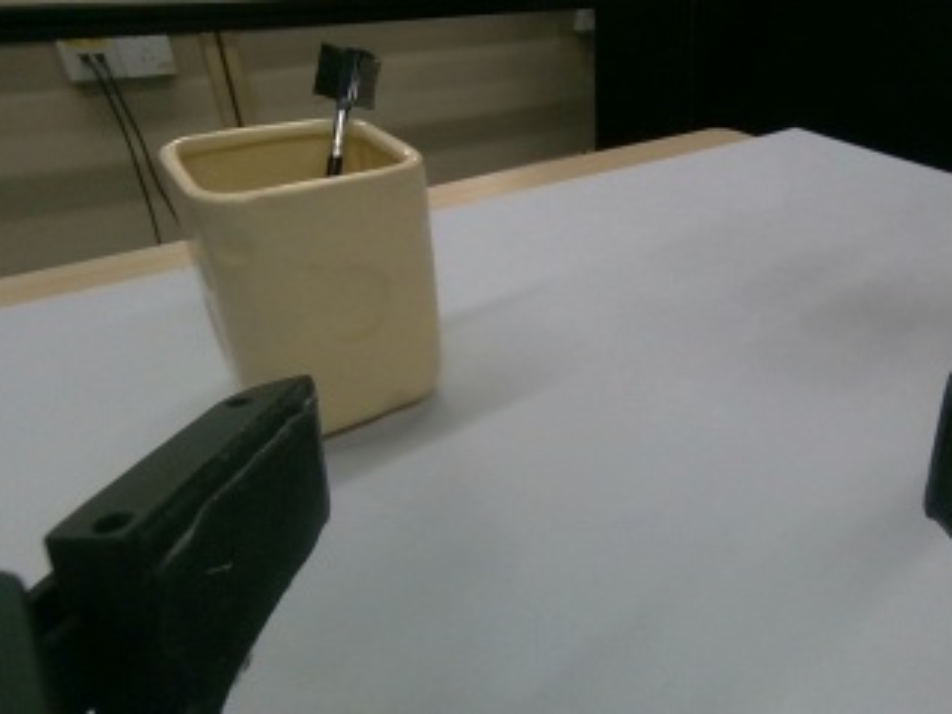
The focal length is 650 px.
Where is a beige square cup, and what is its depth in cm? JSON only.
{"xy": [310, 245], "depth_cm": 22.2}
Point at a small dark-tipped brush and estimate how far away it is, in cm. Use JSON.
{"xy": [346, 81], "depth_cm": 27.3}
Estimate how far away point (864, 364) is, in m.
0.328
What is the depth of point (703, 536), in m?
0.235
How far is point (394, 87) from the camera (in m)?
1.529
